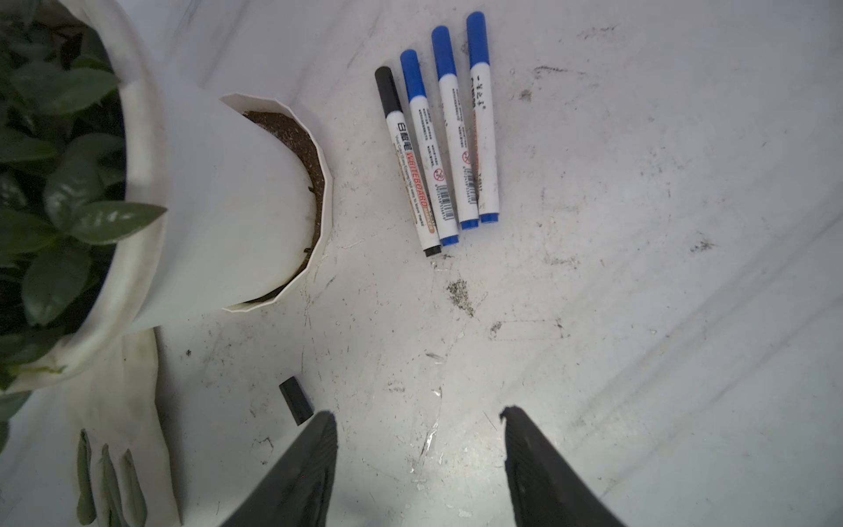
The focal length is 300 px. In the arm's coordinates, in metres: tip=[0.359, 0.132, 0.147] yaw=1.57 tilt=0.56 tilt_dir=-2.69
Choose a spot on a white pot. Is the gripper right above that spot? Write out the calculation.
White pot: pixel (221, 251)
Going straight down, the gripper lands at: (459, 333)
Error right in the image ≈ -0.111 m
Error up in the image ≈ 0.055 m
Image right, in the arm's axes = (cos(yaw), sin(yaw)) = (cos(1.57), sin(1.57)) = (0.001, 1.000)
Image up, in the arm's axes = (-sin(yaw), cos(yaw)) = (-1.000, 0.001)
Move = error right × image right + error up × image up = -0.111 × (0.001, 1.000) + 0.055 × (-1.000, 0.001) = (-0.055, -0.111) m
New position = tip + move = (0.359, 0.132) + (-0.055, -0.111) = (0.304, 0.021) m
Distance to move = √((-0.055)² + (-0.111)²) = 0.124 m
Lined up (within 0.02 m)? 0.124 ≥ 0.02, so no
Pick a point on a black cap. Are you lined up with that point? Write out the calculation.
Black cap: pixel (384, 79)
Going straight down, the gripper lands at: (459, 333)
Error right in the image ≈ -0.052 m
Error up in the image ≈ 0.176 m
Image right, in the arm's axes = (cos(yaw), sin(yaw)) = (cos(1.57), sin(1.57)) = (0.001, 1.000)
Image up, in the arm's axes = (-sin(yaw), cos(yaw)) = (-1.000, 0.001)
Move = error right × image right + error up × image up = -0.052 × (0.001, 1.000) + 0.176 × (-1.000, 0.001) = (-0.176, -0.052) m
New position = tip + move = (0.359, 0.132) + (-0.176, -0.052) = (0.183, 0.080) m
Distance to move = √((-0.176)² + (-0.052)²) = 0.184 m
Lined up (within 0.02 m)? 0.184 ≥ 0.02, so no
